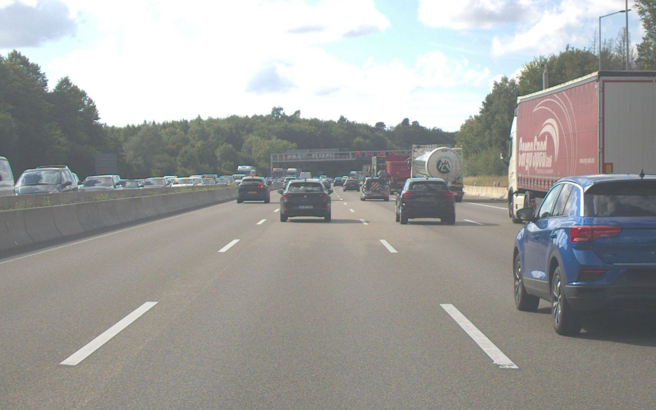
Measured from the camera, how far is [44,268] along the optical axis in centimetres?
2395

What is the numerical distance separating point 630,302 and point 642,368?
60 cm

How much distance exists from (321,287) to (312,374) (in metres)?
8.94

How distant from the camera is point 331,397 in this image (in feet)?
33.4

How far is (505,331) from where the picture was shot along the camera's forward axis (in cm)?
1439

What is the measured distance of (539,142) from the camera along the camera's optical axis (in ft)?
147

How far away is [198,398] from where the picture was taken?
1012 centimetres

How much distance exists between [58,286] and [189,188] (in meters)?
48.0

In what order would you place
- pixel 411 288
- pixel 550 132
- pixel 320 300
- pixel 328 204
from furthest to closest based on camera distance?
pixel 328 204 > pixel 550 132 > pixel 411 288 > pixel 320 300

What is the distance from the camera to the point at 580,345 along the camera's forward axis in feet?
43.6

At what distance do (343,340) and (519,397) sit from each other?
141 inches

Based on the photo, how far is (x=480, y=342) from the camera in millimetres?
13444

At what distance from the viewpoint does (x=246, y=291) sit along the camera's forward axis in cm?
1928

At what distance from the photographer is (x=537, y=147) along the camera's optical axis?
4623 cm

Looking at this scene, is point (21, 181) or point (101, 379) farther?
point (21, 181)

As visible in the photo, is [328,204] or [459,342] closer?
[459,342]

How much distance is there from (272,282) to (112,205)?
22.0m

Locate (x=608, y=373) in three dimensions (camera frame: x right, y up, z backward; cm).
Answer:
(218, -130, -1135)

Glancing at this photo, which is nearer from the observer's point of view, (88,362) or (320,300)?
(88,362)

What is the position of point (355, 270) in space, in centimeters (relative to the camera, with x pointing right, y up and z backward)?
(44, -106, -2363)

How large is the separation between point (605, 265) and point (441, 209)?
109ft

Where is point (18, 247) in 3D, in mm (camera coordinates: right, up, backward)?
(-6175, -834, -29123)

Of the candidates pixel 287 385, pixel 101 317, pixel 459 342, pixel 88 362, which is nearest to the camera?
pixel 287 385
